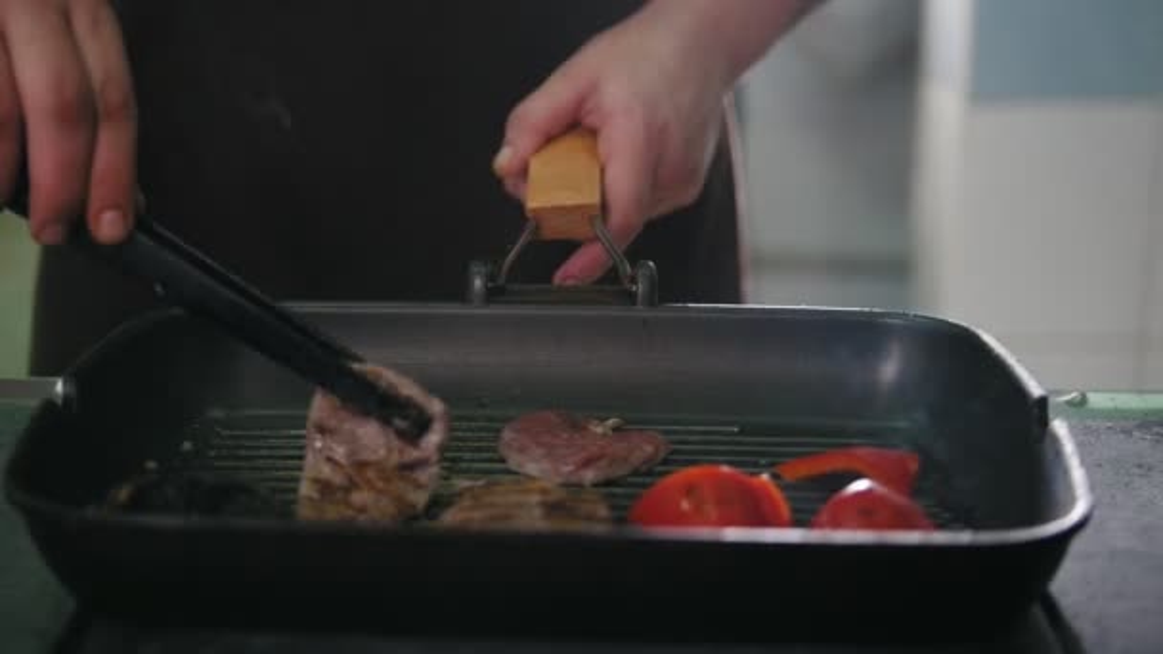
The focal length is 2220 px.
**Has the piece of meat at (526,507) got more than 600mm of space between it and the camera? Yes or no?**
yes

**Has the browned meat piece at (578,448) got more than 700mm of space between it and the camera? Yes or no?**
yes

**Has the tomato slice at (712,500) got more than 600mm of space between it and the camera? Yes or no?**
yes

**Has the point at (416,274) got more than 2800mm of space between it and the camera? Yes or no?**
no

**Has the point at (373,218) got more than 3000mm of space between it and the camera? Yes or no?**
no

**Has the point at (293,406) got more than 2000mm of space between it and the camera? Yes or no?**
no

